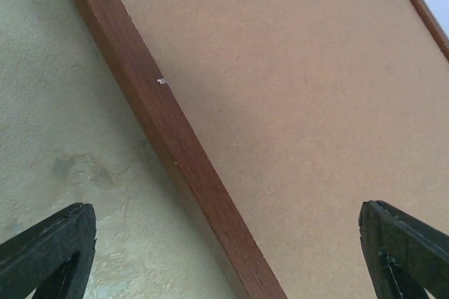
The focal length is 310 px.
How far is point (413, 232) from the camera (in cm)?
6.9
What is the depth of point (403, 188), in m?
0.273
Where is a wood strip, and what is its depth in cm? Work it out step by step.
Position in the image: (170, 134)
Opposite edges: (139, 121), (175, 100)
Apparent size = sqrt((175 - 139)^2 + (121 - 100)^2) = 42 px
Real size: about 2.0 cm
Distance from the camera = focal length * real size / apparent size = 310 * 2.0 / 42 = 14.8 cm
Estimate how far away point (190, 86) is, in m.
0.186
